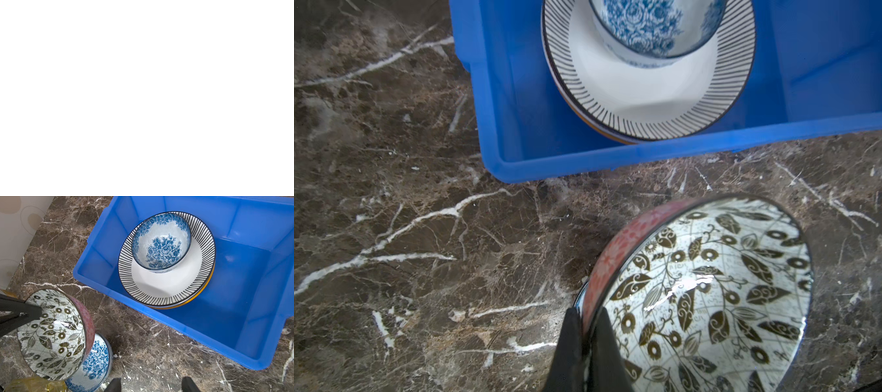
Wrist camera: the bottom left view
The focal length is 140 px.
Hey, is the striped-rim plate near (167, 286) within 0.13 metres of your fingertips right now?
no
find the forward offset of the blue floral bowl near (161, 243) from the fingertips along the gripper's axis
About 270 millimetres, forward only.
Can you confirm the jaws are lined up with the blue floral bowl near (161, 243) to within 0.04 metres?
no
